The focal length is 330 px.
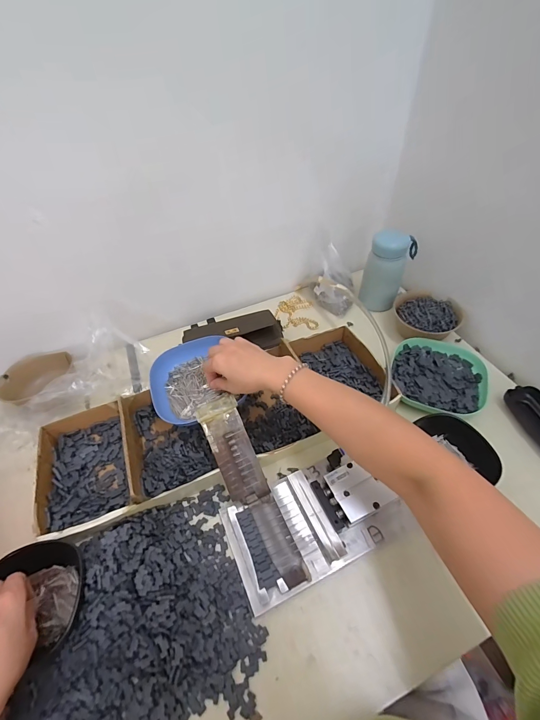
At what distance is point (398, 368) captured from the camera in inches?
21.21

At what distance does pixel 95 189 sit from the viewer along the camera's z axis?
2.486ft

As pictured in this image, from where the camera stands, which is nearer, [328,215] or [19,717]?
[19,717]

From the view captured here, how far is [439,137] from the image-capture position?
1.613ft

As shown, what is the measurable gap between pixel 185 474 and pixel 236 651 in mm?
196

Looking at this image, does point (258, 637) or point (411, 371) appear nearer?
point (258, 637)

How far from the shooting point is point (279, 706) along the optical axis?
309 millimetres

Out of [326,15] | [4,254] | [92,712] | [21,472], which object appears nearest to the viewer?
[92,712]

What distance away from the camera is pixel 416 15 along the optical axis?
1.572 ft

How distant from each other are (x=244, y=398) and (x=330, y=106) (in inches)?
23.26

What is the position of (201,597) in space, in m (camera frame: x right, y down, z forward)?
(-0.074, 0.259, 0.355)

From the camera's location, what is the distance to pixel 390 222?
653mm

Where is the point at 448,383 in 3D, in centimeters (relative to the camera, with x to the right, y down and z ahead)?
(28.7, 3.8, 52.6)

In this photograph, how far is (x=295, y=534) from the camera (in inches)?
15.56

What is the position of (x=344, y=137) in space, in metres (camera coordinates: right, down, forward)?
(0.146, -0.440, 0.645)

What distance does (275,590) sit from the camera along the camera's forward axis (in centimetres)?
35.4

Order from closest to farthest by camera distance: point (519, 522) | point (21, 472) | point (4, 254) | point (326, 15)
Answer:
1. point (519, 522)
2. point (21, 472)
3. point (326, 15)
4. point (4, 254)

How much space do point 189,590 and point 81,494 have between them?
19.4cm

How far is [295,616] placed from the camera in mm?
351

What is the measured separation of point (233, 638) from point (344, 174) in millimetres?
779

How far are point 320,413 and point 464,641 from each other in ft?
0.861

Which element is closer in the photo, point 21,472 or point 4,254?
point 21,472

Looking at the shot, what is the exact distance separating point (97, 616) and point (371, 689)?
280 mm
